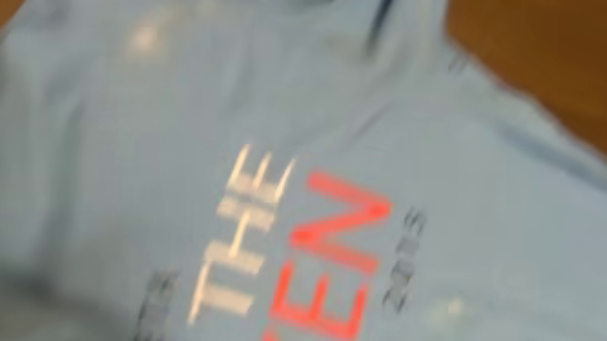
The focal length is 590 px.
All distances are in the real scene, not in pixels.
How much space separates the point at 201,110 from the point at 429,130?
145 mm

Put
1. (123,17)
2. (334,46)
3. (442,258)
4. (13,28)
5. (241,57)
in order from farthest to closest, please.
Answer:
(442,258) → (334,46) → (241,57) → (123,17) → (13,28)

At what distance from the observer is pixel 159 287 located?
0.981 ft

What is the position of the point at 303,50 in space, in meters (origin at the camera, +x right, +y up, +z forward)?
(-0.001, 0.068, 0.342)

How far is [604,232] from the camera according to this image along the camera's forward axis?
0.43 metres

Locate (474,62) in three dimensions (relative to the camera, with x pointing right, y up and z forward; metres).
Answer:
(0.106, 0.068, 0.395)

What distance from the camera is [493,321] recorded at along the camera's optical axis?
38.9cm

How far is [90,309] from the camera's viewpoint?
28.1 cm

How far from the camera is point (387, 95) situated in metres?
0.36

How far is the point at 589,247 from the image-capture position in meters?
0.43

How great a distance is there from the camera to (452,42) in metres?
0.39

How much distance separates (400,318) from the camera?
36.0 cm

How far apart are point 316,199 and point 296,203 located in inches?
0.49

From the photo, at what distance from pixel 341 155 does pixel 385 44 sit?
7.3 cm

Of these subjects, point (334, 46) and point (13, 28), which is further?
point (334, 46)

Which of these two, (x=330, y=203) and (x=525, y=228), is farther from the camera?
(x=525, y=228)

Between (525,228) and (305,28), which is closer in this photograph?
(305,28)

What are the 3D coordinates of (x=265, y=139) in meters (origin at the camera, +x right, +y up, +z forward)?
(-0.022, 0.017, 0.329)

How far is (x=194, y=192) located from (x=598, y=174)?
0.932ft

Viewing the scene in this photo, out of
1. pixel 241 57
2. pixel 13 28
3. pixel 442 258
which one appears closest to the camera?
pixel 13 28

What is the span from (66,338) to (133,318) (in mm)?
35

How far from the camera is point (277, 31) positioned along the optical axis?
33.5 cm
